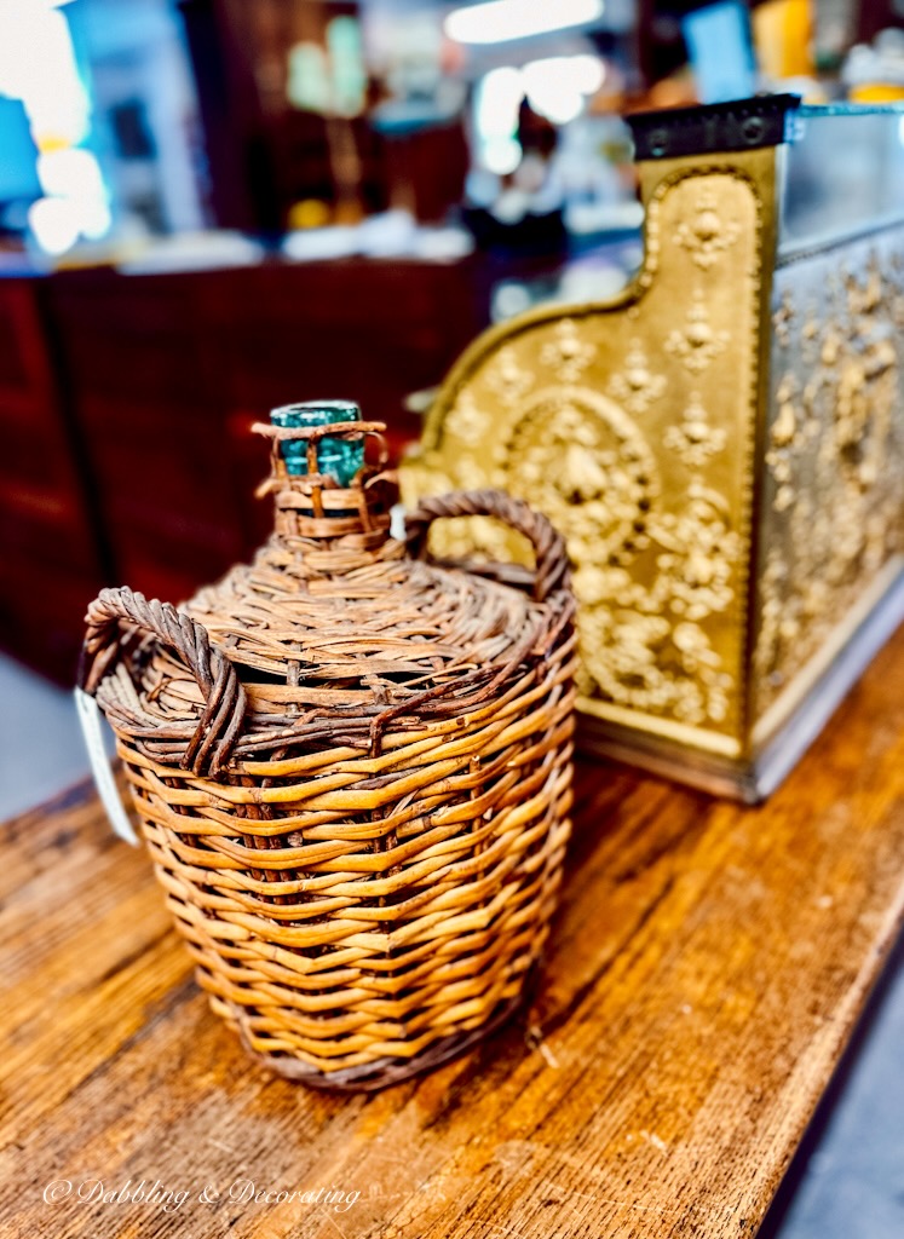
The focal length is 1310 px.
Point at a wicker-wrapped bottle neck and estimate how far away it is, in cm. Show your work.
Location: (330, 485)
Opposite edges: (309, 403), (350, 570)
Size in the image = sqrt((350 - 309)**2 + (570 - 403)**2) = 172 px
Physical size ~ 9.7 cm
Depth = focal length * physical size / size in the image = 1310 * 9.7 / 172 = 73.9 cm
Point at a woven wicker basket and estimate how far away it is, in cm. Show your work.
Location: (353, 774)
Opposite edges: (329, 427), (373, 1087)
Size in the image = sqrt((373 - 329)**2 + (1087 - 427)**2) = 661 px
Physical size ~ 35.3 cm
Depth = focal length * physical size / size in the image = 1310 * 35.3 / 661 = 70.0 cm
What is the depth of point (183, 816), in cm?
67.4
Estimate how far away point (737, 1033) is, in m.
0.794
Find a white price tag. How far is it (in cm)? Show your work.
Location: (102, 766)
Opposite edges: (79, 689), (127, 842)
Size in the image = sqrt((127 - 79)**2 + (842 - 689)**2) = 160 px
Physical size ~ 9.4 cm
Depth = focal length * physical size / size in the image = 1310 * 9.4 / 160 = 77.0 cm
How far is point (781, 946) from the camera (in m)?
0.860
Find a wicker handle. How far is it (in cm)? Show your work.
Location: (193, 657)
Opposite edges: (98, 595), (237, 733)
Size in the image = sqrt((237 - 98)**2 + (733 - 595)**2) = 196 px
Physical size ~ 9.7 cm
Depth = focal length * physical size / size in the image = 1310 * 9.7 / 196 = 64.8 cm
